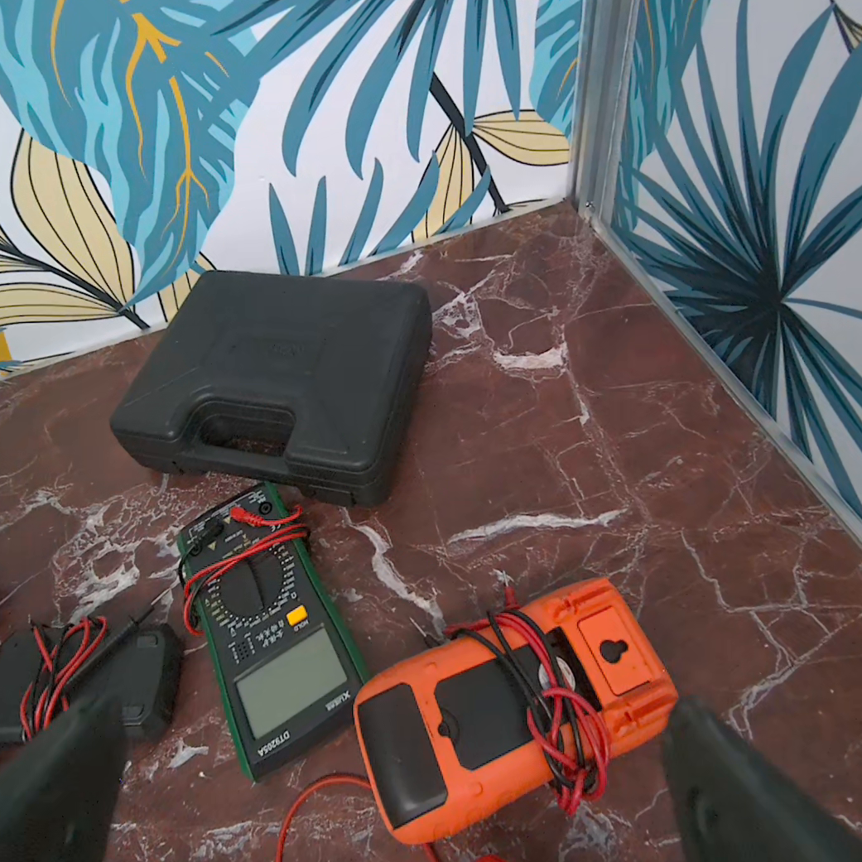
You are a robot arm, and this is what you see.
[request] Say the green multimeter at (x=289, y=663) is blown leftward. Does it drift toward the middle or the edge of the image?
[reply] the edge
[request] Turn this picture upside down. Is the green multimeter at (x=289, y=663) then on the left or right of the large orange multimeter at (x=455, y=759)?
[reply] right
